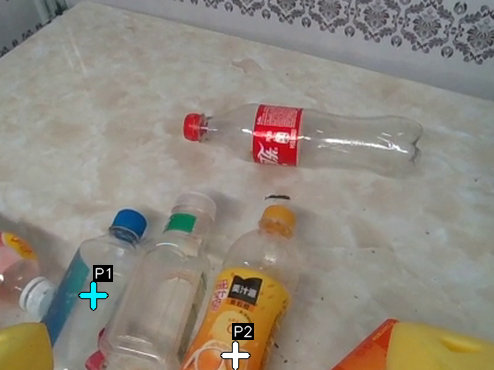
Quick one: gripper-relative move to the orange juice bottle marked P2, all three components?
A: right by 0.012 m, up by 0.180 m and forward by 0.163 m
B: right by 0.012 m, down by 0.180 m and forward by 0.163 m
B
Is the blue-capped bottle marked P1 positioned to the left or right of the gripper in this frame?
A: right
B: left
B
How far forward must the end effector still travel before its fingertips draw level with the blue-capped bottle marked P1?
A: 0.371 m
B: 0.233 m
B
